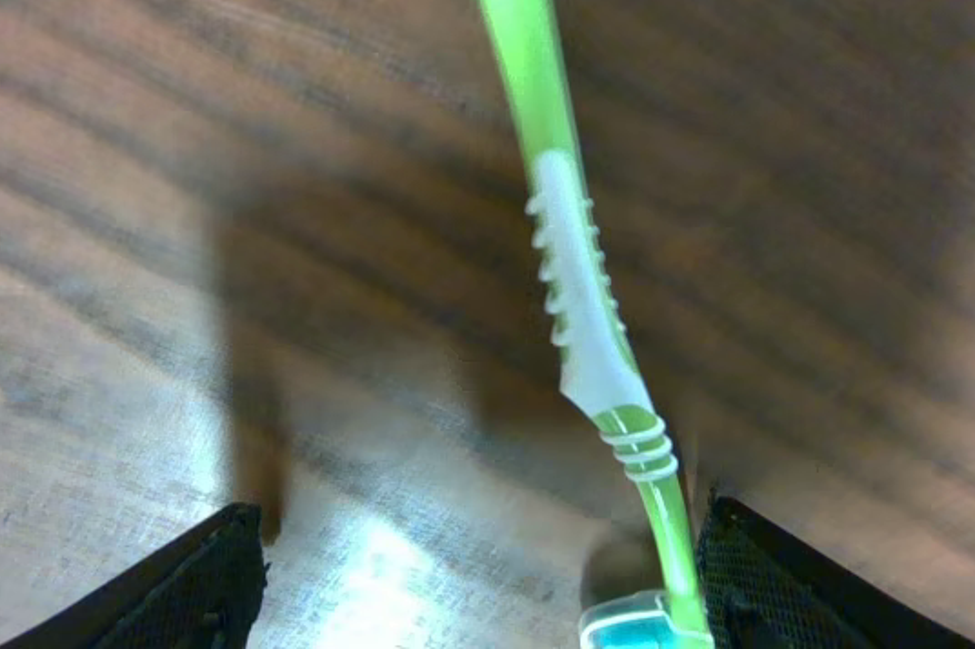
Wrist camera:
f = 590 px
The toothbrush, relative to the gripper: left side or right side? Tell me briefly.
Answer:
The toothbrush? right.
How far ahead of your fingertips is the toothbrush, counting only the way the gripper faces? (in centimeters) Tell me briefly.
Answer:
0.8 centimeters in the pointing direction.
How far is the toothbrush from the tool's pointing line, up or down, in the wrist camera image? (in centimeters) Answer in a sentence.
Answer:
Move 2.3 centimeters up.
